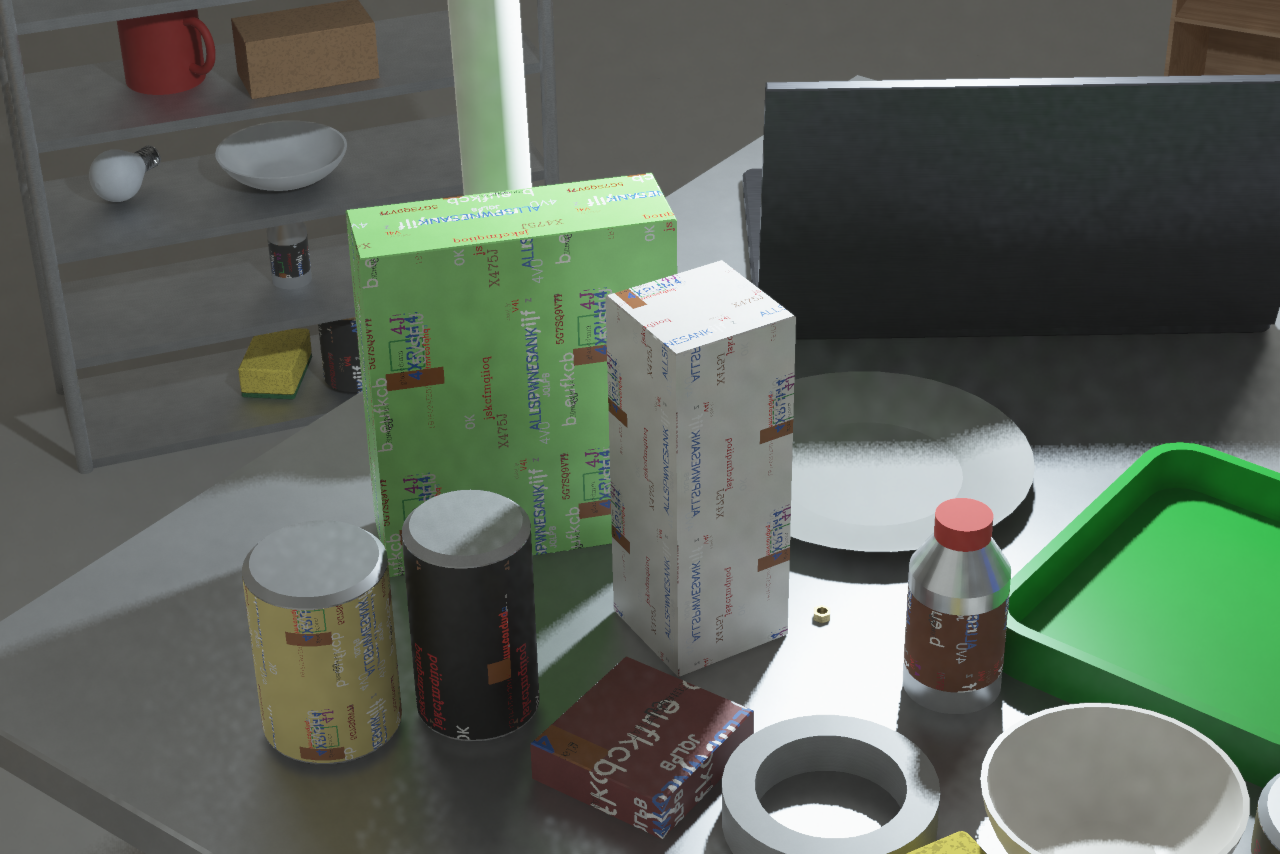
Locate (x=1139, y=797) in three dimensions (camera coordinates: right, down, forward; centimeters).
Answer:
(25.1, 18.6, 115.9)

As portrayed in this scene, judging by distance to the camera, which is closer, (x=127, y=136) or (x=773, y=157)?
(x=773, y=157)

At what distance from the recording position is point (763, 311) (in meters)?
1.181

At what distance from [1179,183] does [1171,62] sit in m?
1.628

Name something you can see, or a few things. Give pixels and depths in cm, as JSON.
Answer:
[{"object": "can", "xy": [323, 641], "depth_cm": 115.5}, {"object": "plate", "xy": [896, 458], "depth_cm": 142.9}]

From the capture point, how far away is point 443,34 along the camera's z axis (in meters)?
2.633

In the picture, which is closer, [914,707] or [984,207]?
[914,707]

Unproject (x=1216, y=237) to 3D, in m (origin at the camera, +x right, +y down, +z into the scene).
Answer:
(0.372, -0.122, 1.487)

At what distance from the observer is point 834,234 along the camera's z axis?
4.863 feet

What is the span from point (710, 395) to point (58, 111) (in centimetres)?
149.7

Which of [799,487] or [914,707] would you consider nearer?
[914,707]

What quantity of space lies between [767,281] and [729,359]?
1.165ft

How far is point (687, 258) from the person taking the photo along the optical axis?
5.433ft

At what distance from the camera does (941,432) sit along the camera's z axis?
1.449 m

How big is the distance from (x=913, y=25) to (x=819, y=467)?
7.723 feet

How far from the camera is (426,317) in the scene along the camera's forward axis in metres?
1.253

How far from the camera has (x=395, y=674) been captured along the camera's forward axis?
120.7 cm

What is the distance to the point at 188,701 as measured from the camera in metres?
1.250
